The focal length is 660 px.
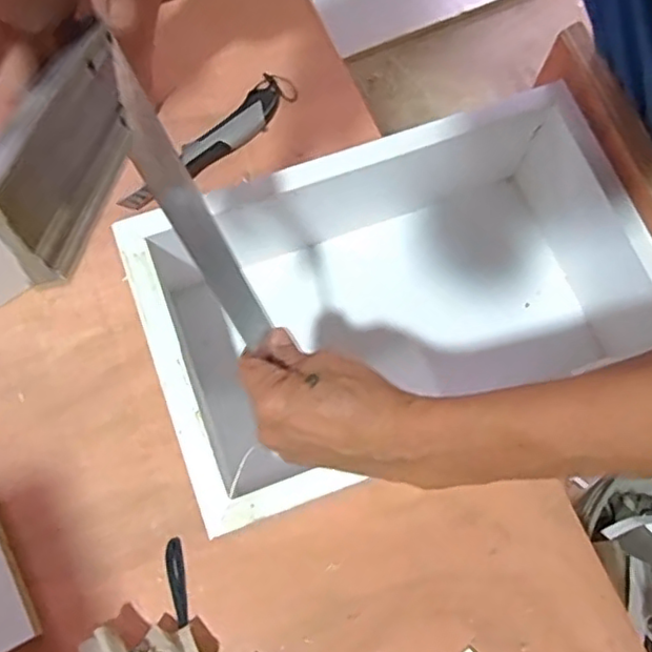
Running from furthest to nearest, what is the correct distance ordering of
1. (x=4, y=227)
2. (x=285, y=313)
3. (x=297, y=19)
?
1. (x=297, y=19)
2. (x=285, y=313)
3. (x=4, y=227)

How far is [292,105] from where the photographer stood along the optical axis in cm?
74.8

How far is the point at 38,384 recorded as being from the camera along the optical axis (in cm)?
63.1

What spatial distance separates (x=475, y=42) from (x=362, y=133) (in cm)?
74.0

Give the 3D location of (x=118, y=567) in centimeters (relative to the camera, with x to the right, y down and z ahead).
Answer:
(-18.6, 21.6, 58.0)

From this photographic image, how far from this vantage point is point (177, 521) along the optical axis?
0.593 metres

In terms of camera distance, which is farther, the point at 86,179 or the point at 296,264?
the point at 296,264

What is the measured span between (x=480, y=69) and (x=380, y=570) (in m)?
1.057

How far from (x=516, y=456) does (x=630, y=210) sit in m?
0.315

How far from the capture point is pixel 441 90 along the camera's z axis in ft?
4.212

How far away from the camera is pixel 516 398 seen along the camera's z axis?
13.26 inches

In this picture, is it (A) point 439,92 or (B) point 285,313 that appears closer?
(B) point 285,313

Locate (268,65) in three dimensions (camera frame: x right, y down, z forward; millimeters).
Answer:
(-65, -296, 765)

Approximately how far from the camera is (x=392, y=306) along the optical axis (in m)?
0.653

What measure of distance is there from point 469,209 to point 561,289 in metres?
0.125

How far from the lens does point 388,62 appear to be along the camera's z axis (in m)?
1.304

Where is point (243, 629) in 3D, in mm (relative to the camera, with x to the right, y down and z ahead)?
(-73, 267, 568)

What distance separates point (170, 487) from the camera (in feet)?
1.979

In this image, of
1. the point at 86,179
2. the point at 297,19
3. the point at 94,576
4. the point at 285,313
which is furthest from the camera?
the point at 297,19

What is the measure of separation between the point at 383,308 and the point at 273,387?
284 mm

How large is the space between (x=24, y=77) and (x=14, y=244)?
2.98 inches

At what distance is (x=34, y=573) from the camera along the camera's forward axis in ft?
1.863

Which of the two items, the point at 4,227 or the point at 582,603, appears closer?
the point at 4,227
